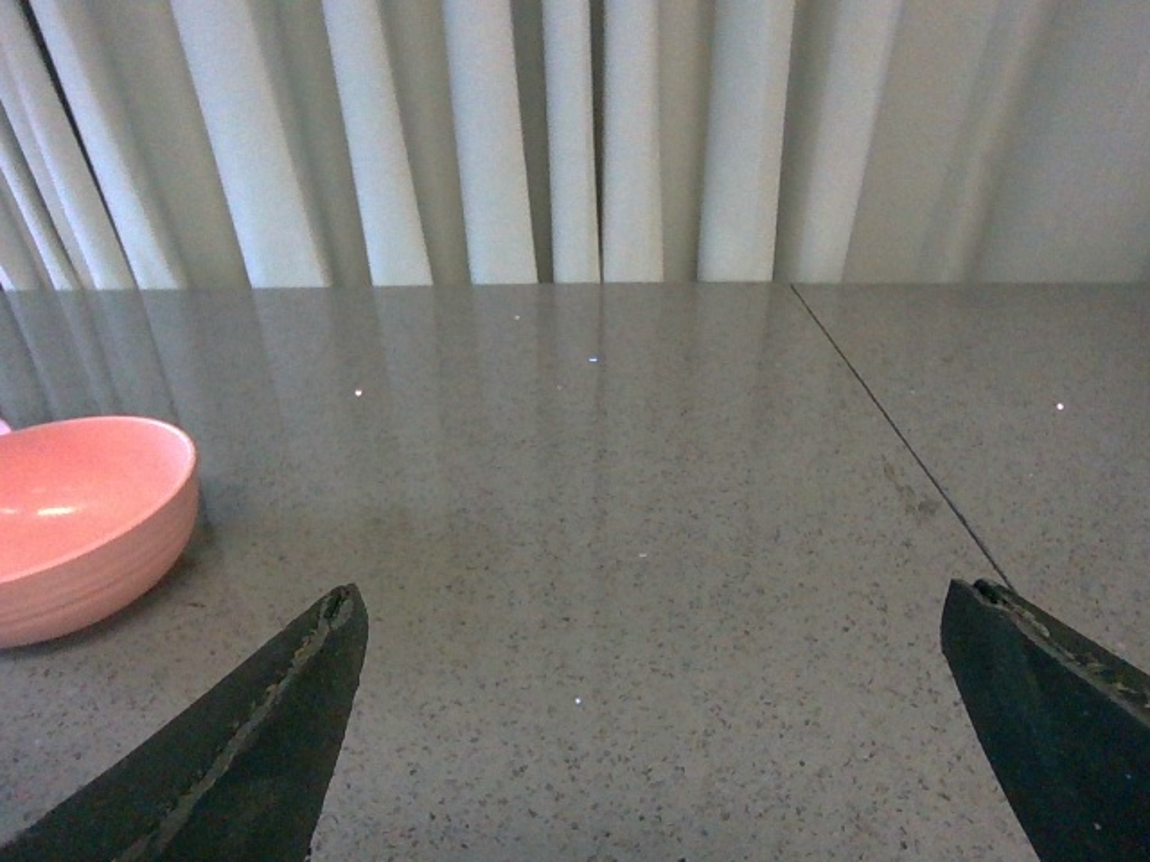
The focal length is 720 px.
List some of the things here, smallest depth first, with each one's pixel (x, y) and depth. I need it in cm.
- pink bowl: [96, 510], 36.4 cm
- white curtain: [169, 144], 65.1 cm

